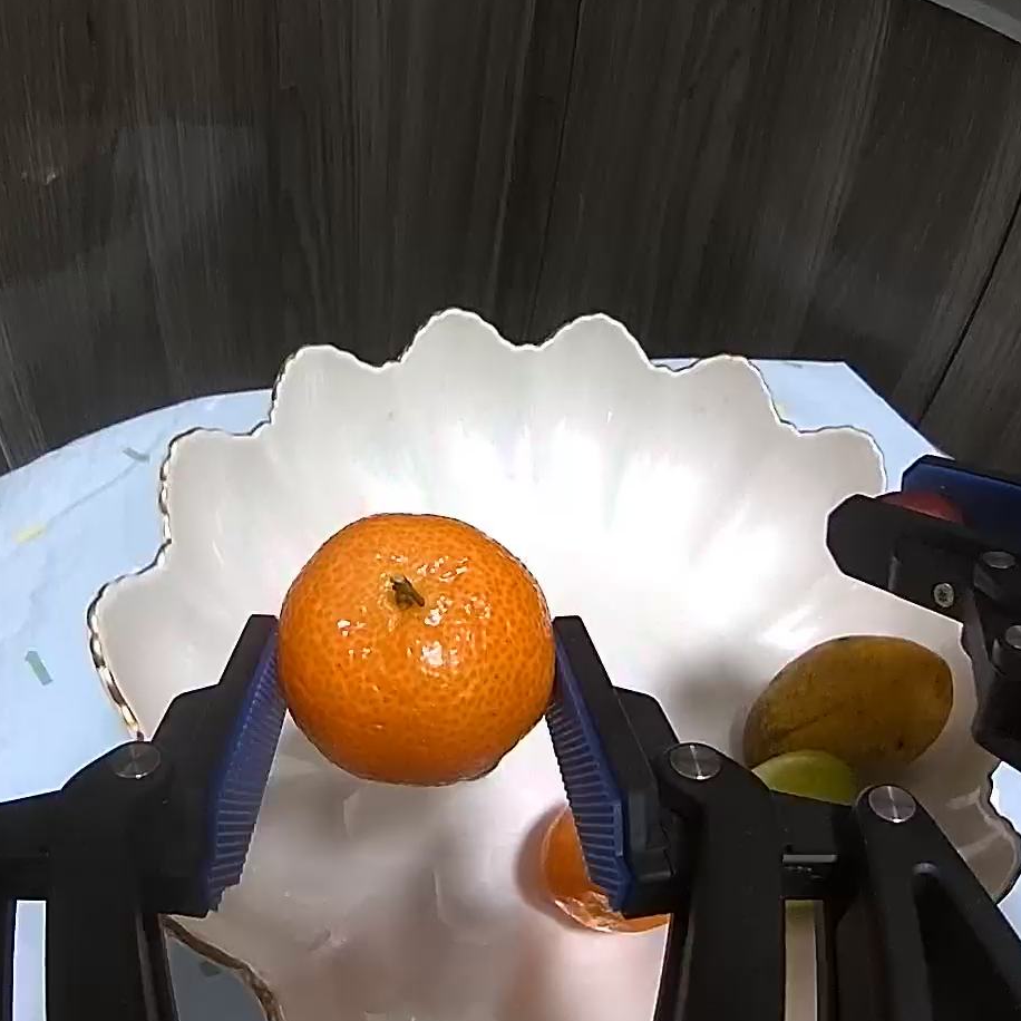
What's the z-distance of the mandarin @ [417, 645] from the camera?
9.2 centimetres.

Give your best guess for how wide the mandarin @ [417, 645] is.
4.2 centimetres.

